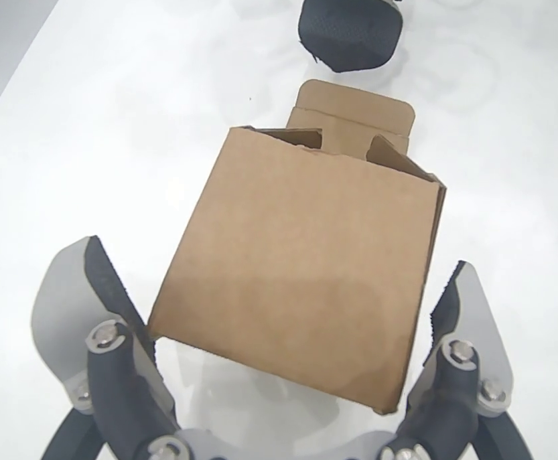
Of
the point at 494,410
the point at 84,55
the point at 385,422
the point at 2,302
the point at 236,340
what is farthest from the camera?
the point at 84,55

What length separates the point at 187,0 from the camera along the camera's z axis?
0.907ft

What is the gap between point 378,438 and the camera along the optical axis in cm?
6.0

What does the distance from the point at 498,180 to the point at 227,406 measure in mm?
215

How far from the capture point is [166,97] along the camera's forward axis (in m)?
0.237

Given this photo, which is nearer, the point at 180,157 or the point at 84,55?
the point at 180,157

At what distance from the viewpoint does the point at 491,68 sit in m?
0.242

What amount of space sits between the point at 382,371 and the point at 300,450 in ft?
0.277

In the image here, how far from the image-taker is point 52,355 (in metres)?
0.083

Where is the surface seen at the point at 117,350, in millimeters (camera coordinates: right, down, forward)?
(-39, 29, 76)

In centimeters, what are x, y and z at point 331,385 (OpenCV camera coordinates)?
(1.6, 4.9, 9.7)

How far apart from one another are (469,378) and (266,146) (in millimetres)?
96

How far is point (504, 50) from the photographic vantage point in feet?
0.817

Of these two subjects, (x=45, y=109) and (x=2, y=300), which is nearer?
(x=2, y=300)

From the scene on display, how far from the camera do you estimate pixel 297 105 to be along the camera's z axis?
0.211 meters

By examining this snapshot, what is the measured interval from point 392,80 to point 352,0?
2.87 inches

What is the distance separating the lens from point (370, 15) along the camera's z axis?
183 mm

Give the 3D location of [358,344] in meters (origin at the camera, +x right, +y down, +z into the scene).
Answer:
(0.025, 0.036, 0.098)

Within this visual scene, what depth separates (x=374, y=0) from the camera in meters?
0.180

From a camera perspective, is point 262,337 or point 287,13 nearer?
point 262,337

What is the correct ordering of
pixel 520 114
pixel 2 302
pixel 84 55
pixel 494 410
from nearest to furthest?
pixel 494 410 < pixel 2 302 < pixel 520 114 < pixel 84 55

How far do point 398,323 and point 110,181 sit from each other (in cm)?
19.5
